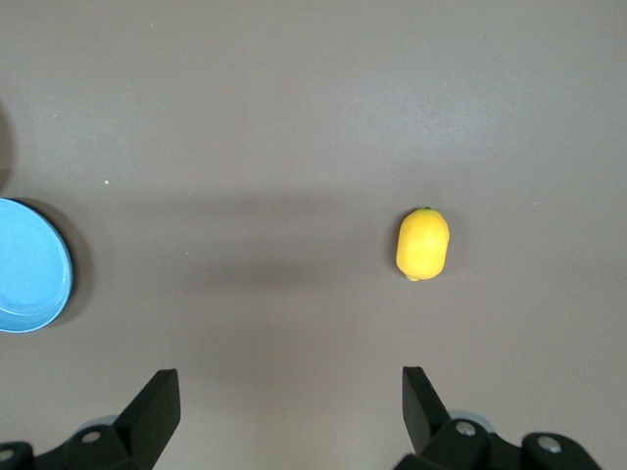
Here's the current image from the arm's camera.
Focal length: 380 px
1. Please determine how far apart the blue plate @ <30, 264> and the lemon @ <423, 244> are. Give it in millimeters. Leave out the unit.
545
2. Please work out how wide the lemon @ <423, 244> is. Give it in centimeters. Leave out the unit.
5.8
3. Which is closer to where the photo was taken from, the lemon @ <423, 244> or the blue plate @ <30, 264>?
lemon
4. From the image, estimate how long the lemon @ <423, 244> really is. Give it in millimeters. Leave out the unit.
87
